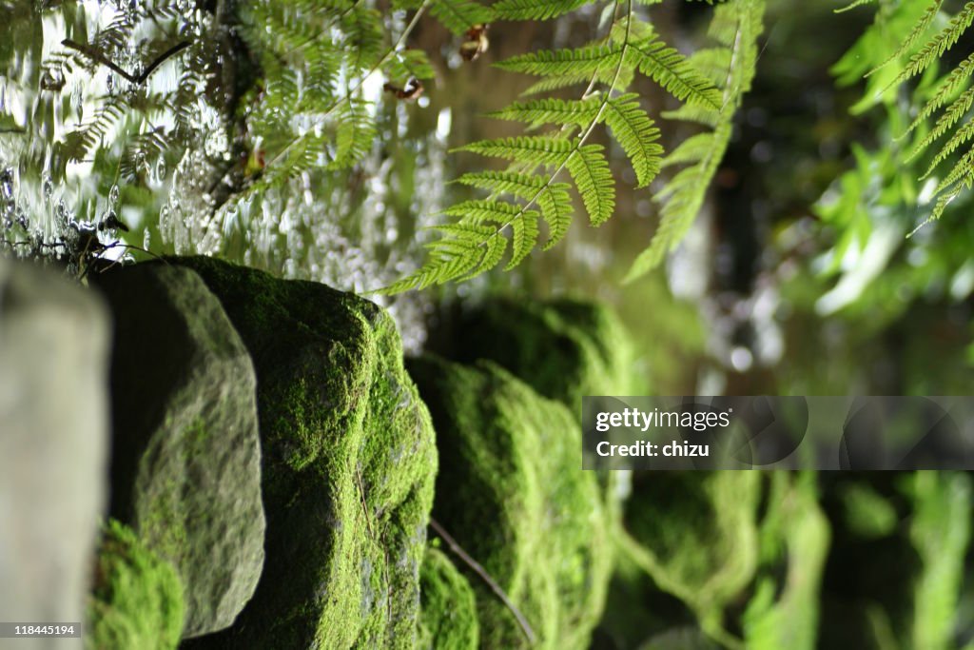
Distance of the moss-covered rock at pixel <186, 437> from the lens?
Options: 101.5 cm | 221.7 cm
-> 101.5 cm
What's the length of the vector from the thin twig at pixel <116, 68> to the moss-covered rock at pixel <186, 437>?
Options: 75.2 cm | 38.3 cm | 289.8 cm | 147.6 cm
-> 38.3 cm
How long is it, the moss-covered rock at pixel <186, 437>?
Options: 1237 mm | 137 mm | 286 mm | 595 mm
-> 286 mm
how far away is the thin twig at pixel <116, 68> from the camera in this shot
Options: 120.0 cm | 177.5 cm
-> 120.0 cm
